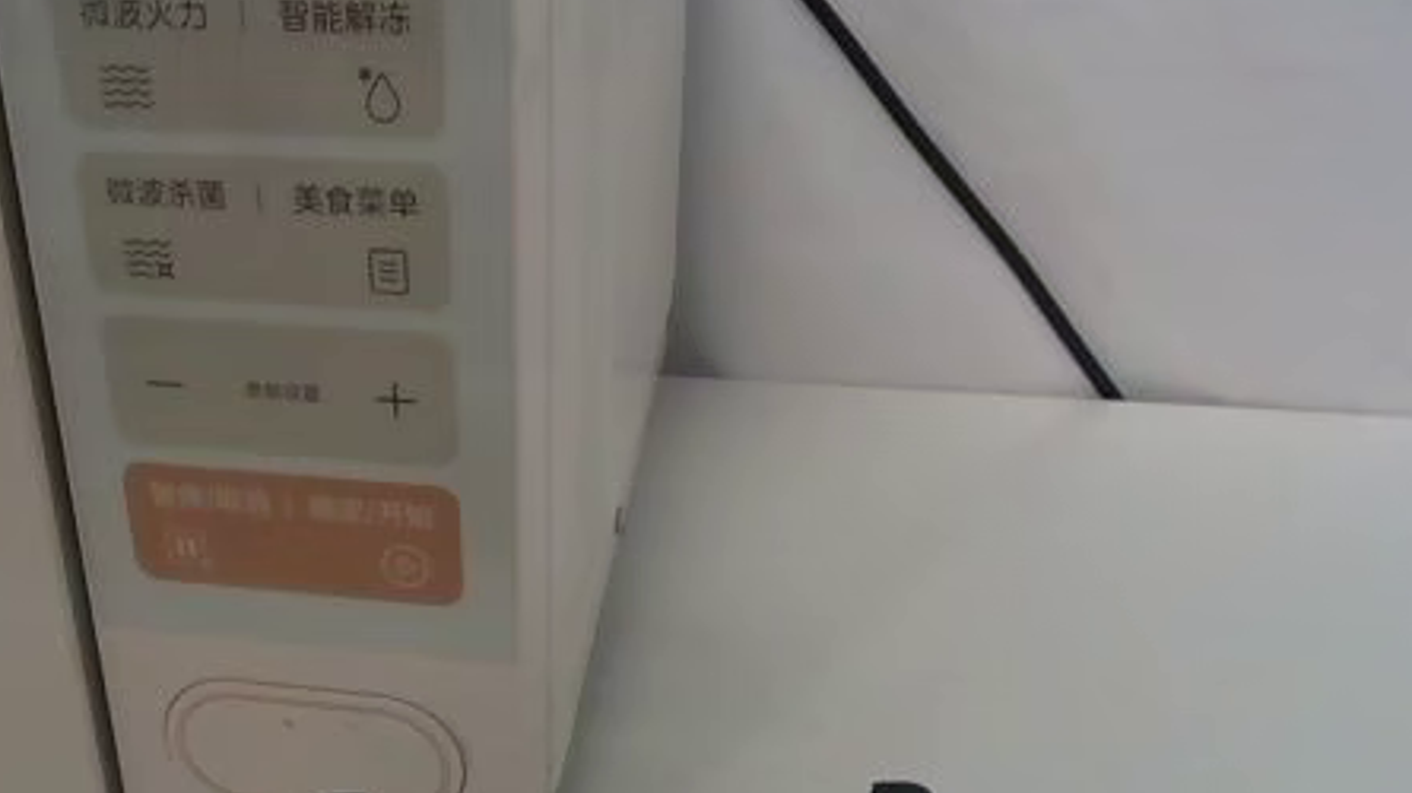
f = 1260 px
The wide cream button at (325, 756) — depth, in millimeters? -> 231 millimeters.
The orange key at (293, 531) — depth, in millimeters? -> 210 millimeters.
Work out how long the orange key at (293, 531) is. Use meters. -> 0.058 meters.
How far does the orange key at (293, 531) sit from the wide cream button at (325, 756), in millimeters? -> 49 millimeters.
